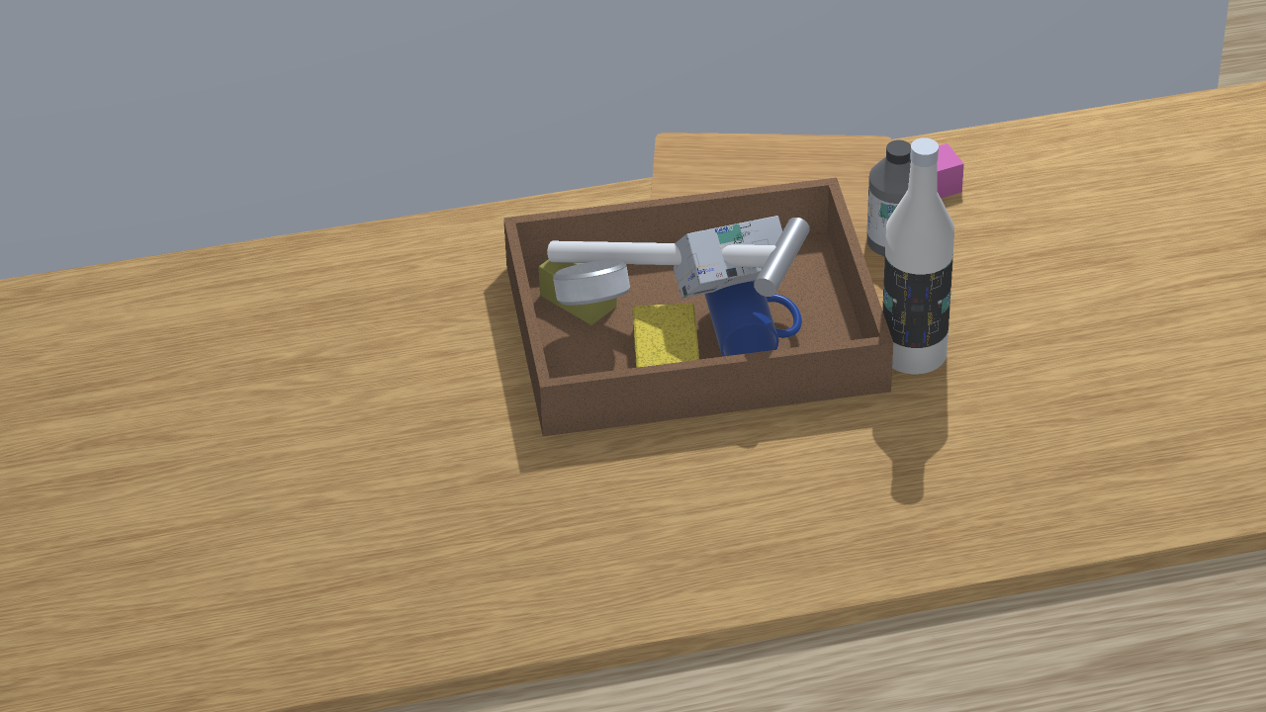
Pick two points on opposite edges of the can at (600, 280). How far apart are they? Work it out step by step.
Physical span ≈ 8.3 cm
Edge pixels: (555, 288), (627, 276)
Apparent span = √((627 - 555)² + (288 - 276)²) = 73 px
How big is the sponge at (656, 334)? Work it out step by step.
Physical span ≈ 7.1 cm
Edge pixels: (634, 336), (696, 332)
Apparent span = √((696 - 634)² + (336 - 332)²) = 62 px
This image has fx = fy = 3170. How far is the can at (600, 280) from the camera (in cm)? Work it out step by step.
Distance from the camera = focal length · physical span / apparent span = 3170 · 8.3 / 73 = 360.4 cm
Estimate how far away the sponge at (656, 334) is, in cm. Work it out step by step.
Distance from the camera = focal length · physical span / apparent span = 3170 · 7.1 / 62 = 363.0 cm
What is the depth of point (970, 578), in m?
3.38
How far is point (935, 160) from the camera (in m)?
3.44
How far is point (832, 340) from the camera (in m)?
3.66
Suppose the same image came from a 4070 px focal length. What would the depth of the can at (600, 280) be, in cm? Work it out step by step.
Distance from the camera = focal length · physical span / apparent span = 4070 · 8.3 / 73 = 462.8 cm
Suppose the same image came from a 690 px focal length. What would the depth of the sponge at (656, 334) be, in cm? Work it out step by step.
Distance from the camera = focal length · physical span / apparent span = 690 · 7.1 / 62 = 79.0 cm
